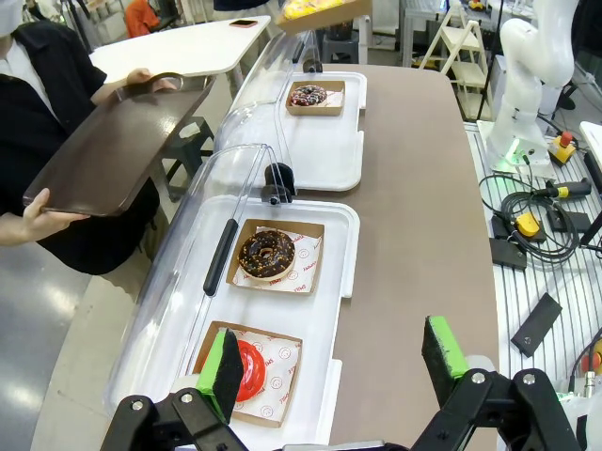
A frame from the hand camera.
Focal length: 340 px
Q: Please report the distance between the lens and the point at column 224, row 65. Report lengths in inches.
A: 43 in.
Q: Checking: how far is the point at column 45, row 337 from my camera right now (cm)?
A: 145 cm.
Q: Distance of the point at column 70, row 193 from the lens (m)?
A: 0.43 m.
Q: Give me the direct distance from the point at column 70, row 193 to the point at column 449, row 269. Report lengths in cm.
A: 62 cm.
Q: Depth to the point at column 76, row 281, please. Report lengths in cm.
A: 166 cm.
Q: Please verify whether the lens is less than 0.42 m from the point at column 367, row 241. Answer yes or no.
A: No.
